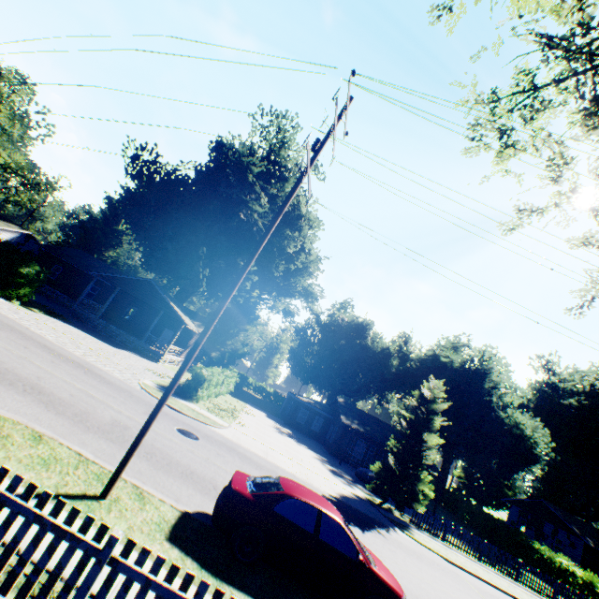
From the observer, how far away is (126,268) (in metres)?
67.7

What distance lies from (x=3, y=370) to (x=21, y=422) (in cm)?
375

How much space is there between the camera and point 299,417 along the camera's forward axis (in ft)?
164

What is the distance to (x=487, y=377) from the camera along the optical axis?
1550 inches

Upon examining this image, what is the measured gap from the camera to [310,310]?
6175 centimetres

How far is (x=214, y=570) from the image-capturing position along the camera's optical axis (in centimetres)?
562

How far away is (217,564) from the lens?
581 centimetres

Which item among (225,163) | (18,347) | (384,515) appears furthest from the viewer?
(225,163)

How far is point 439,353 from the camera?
44094 mm

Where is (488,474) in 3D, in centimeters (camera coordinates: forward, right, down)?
(5803, 3654, 3382)

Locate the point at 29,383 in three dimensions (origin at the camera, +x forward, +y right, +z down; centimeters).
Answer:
(947, -854, 265)

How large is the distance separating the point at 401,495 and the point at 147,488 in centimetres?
1620

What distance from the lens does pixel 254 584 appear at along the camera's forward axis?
582cm

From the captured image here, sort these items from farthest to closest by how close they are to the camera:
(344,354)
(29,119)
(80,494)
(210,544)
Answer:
(29,119) → (344,354) → (210,544) → (80,494)

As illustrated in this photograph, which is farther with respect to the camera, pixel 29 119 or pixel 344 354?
pixel 29 119

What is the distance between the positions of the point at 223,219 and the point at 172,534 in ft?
111

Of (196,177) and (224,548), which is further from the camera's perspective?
(196,177)

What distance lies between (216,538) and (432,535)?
18.2 meters

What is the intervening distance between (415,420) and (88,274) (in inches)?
1464

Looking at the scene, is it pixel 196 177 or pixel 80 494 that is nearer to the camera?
pixel 80 494

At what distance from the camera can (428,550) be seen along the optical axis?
15000 millimetres

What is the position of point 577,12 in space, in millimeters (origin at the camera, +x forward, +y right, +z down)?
(8539, 7939, -8179)

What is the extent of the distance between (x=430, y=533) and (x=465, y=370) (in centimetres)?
2647
